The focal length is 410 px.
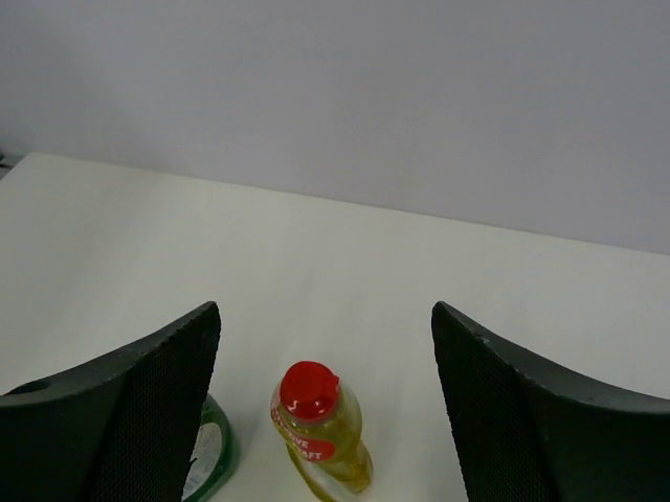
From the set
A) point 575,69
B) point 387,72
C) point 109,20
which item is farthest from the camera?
point 109,20

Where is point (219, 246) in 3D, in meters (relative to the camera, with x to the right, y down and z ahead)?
(-0.142, -0.010, 0.504)

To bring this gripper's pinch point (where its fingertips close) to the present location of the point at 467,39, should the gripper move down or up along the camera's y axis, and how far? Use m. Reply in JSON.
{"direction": "up", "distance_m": 0.200}

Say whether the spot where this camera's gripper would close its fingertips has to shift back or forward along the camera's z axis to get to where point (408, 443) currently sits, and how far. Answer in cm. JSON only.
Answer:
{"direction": "forward", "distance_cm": 21.1}

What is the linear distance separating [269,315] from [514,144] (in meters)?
0.307

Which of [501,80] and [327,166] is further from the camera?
[327,166]

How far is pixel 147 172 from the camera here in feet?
1.950

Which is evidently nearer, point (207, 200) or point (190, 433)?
point (190, 433)

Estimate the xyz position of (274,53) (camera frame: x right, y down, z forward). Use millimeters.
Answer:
(-58, -195, 396)

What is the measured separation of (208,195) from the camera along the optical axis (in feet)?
1.837

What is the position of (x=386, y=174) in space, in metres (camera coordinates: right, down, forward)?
(0.061, -0.094, 0.481)

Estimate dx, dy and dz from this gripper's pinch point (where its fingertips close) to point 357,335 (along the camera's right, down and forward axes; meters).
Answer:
(0.027, 0.063, 0.276)

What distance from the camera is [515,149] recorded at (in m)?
0.409

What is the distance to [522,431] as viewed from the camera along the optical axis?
0.259 feet

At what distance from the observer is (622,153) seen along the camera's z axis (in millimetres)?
382

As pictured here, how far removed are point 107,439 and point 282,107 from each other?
41.8cm

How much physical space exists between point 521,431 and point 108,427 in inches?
3.07

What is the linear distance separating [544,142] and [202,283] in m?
0.391

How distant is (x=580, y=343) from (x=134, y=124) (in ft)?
1.906

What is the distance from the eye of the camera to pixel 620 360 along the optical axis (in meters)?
0.396

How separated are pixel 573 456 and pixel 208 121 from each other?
1.653 ft

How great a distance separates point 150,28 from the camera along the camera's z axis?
0.410 m

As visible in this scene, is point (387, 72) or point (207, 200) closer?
point (387, 72)

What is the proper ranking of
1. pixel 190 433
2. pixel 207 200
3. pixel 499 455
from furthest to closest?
1. pixel 207 200
2. pixel 190 433
3. pixel 499 455

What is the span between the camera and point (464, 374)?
11.3cm

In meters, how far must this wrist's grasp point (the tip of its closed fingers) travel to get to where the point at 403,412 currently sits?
0.268

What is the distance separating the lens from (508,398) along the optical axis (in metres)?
0.085
